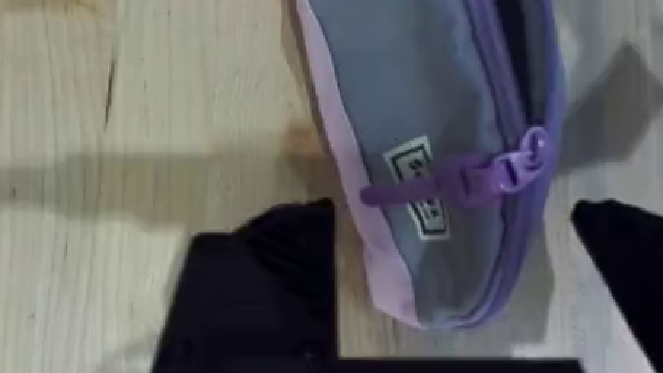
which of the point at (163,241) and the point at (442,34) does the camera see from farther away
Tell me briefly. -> It would be the point at (163,241).
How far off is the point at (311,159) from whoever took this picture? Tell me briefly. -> About 0.249 m from the camera.
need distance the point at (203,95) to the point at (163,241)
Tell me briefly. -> Best guess: 0.068 m.
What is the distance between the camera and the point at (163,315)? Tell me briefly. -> Approximately 0.230 m.
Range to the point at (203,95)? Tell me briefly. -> About 0.242 m.
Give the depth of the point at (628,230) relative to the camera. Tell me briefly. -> Looks like 0.176 m.
